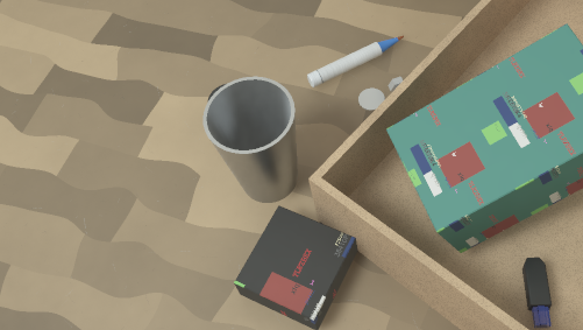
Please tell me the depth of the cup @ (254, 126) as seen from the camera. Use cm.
The camera is separated from the cup @ (254, 126) by 62.9 cm.
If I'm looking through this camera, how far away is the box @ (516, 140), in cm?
From where the picture was taken, the box @ (516, 140) is about 51.4 cm away.
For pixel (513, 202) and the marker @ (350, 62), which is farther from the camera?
Comparing pixel (513, 202) with the marker @ (350, 62), the object at greater depth is the marker @ (350, 62).
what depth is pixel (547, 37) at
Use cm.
Pixel (547, 37) has a depth from the camera of 52.8 cm.
